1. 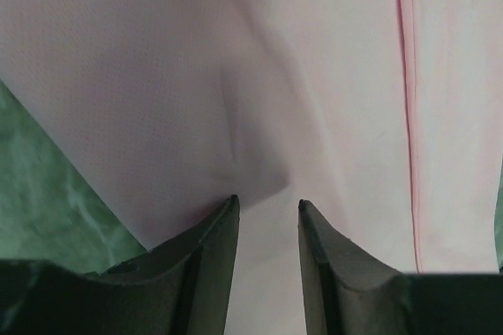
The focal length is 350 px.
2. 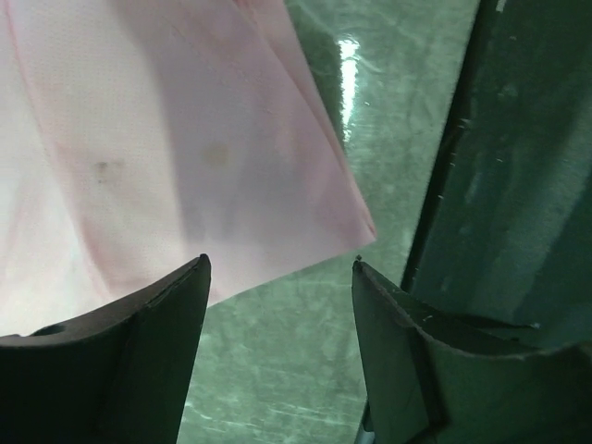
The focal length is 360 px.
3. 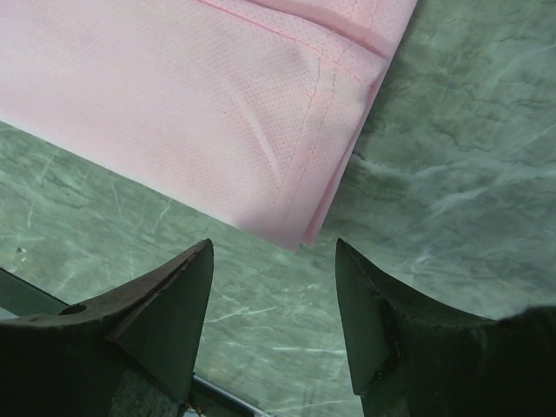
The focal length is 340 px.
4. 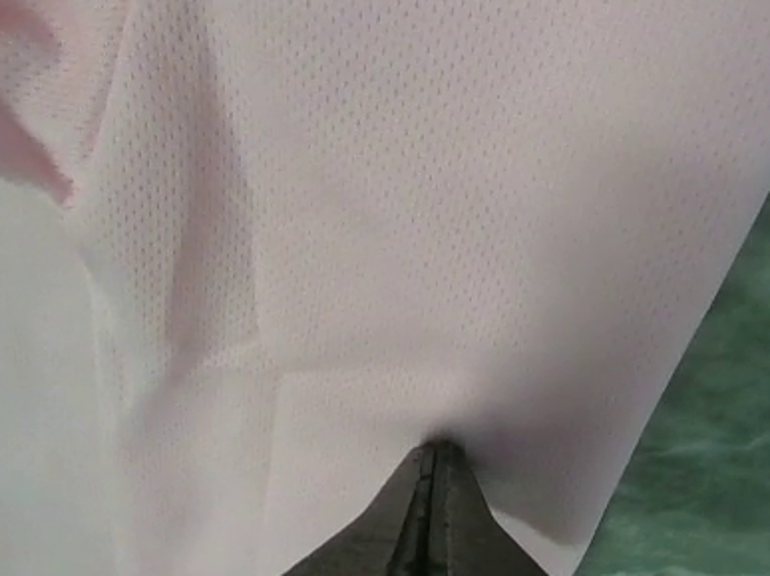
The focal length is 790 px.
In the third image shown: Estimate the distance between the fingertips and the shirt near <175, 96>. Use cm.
7.5 cm
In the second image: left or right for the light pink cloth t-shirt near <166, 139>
left
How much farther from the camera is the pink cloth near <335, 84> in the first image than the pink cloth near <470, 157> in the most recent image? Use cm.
4.9 cm
